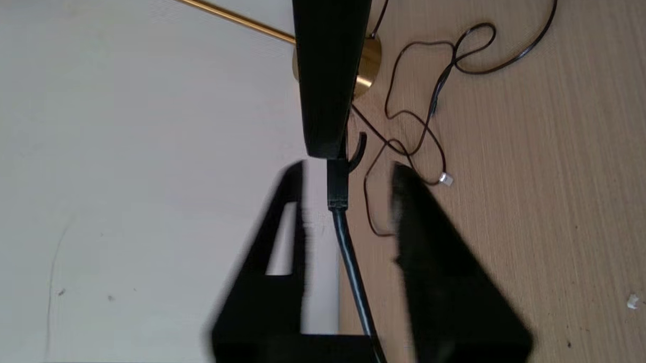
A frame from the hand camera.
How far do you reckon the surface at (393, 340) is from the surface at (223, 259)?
0.257 metres

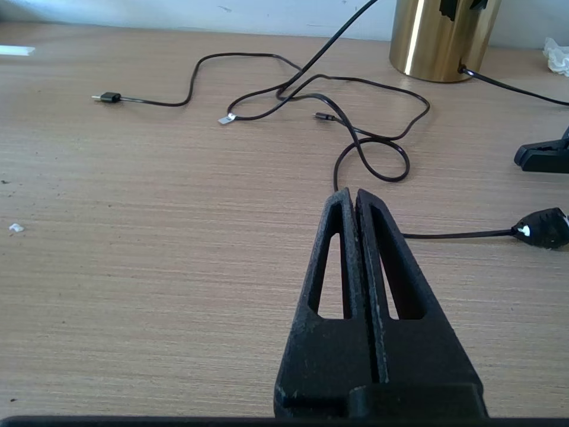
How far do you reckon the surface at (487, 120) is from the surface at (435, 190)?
0.137 metres

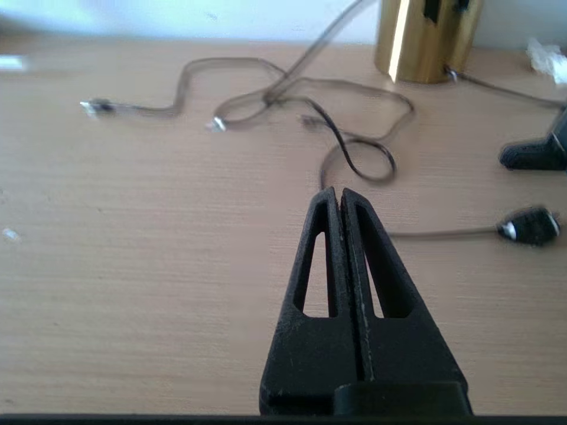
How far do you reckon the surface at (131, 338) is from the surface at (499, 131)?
0.404 metres

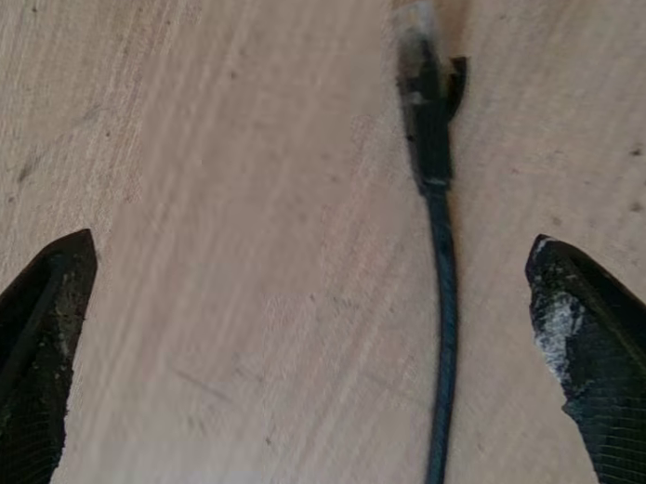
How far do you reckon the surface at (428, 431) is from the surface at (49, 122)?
0.129 metres

